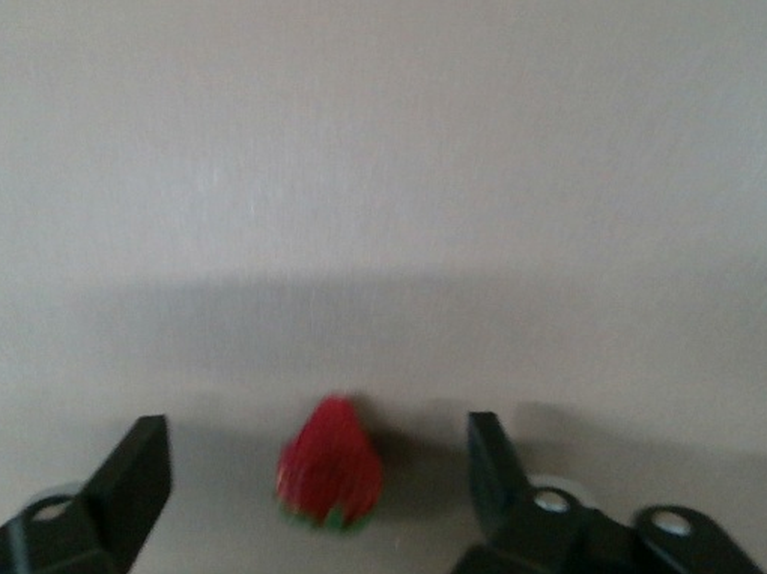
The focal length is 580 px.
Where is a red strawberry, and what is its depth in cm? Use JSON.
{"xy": [328, 474], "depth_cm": 16.2}
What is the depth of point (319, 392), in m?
0.182
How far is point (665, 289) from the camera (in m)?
0.149
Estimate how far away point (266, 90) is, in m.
0.193
